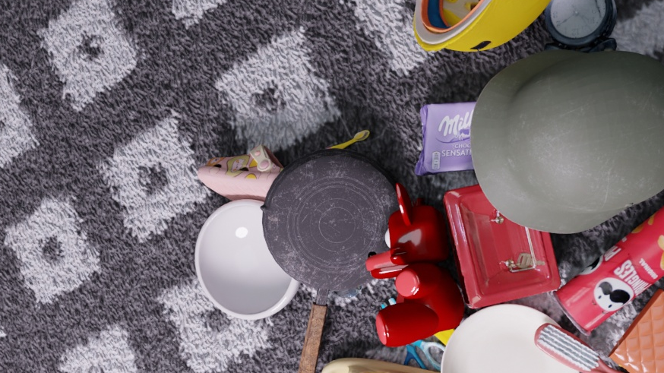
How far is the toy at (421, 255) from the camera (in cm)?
90.8
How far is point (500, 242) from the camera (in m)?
0.856
